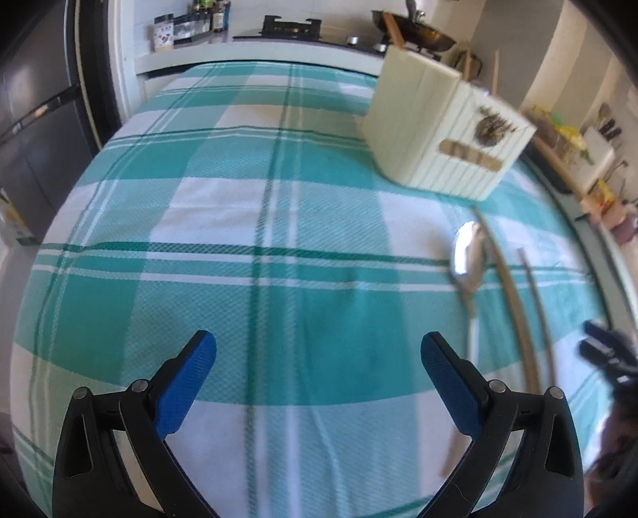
How far does the camera sit from the spoon near column 469, row 258, in millimeters?
Answer: 175 millimeters
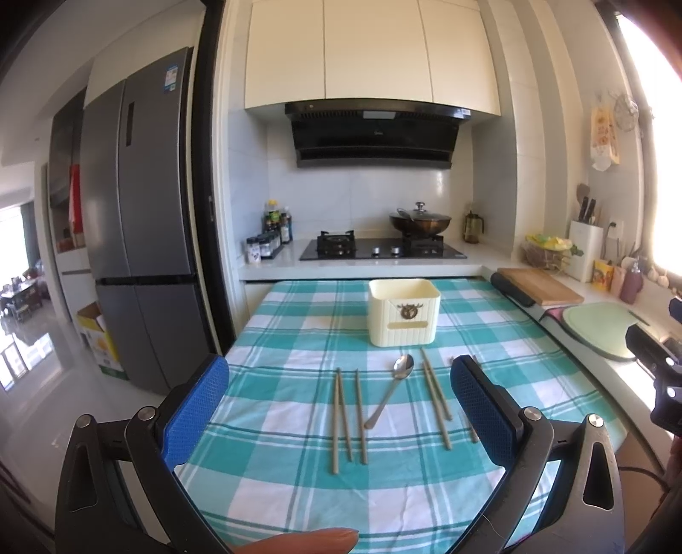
How far does the camera sit from the cream holder box near column 403, row 312, in millimeters?
Answer: 571 millimeters
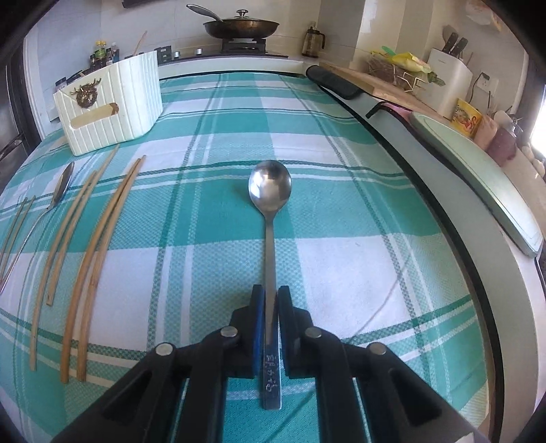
How far does the camera sit from the chopsticks near column 104, row 247, in millimeters?
Answer: 130 millimeters
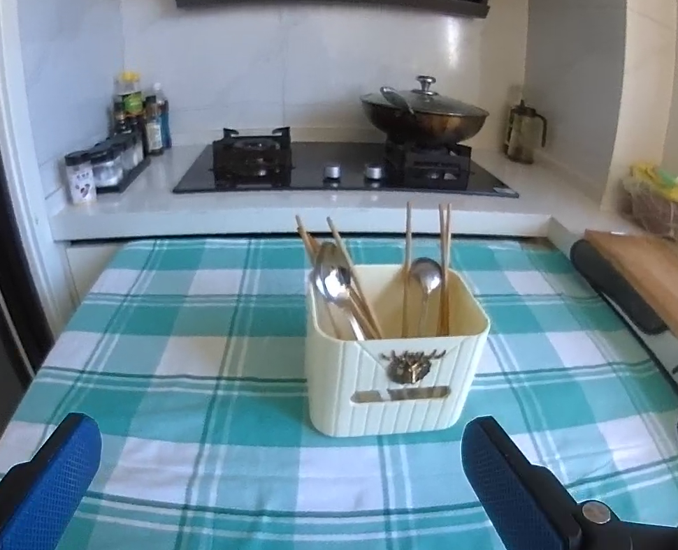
How far does the camera sit from the cream utensil holder near column 396, row 364, in millimeters?
Answer: 362 millimeters
